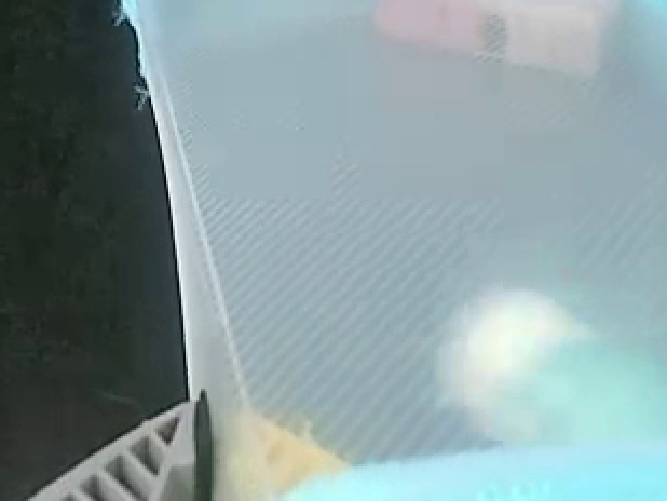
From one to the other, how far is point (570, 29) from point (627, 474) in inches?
6.59

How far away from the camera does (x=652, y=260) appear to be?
193 millimetres

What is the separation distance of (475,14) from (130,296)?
0.120 metres

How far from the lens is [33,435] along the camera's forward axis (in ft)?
0.891

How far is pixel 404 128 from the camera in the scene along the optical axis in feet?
0.736

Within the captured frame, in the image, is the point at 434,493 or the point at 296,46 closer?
the point at 434,493

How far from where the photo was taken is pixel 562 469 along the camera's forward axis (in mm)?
105

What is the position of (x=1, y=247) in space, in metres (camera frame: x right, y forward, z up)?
(-0.093, 0.272, 0.001)

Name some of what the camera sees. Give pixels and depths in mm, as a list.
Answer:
- pink eraser (486, 11): 257 mm
- pouch (504, 217): 202 mm

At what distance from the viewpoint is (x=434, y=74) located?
0.242m

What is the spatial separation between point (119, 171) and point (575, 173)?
0.128 meters

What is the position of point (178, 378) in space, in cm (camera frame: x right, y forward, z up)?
(-4.4, 27.5, -3.6)

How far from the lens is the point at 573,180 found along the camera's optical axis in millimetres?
211

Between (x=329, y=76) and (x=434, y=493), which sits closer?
(x=434, y=493)

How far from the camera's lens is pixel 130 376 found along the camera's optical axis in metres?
0.273

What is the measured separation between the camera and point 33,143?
0.274 meters

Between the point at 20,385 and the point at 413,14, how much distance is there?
0.483 feet
